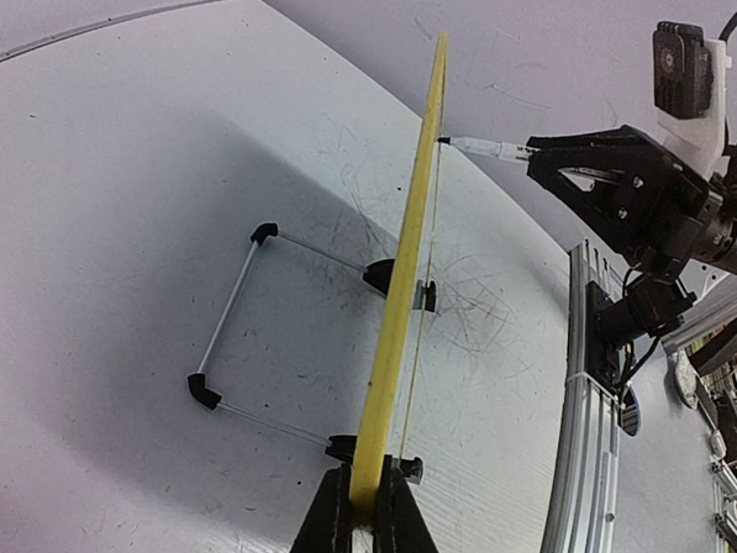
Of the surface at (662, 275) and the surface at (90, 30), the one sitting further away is the surface at (90, 30).
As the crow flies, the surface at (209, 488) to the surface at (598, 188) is 29.8 centimetres.
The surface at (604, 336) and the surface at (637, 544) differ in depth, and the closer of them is the surface at (637, 544).
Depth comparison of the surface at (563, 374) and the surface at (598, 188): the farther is the surface at (563, 374).
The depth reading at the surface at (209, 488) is 21.9 centimetres.
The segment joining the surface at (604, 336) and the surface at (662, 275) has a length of 37.7 centimetres.
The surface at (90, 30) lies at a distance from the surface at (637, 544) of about 92.4 centimetres.
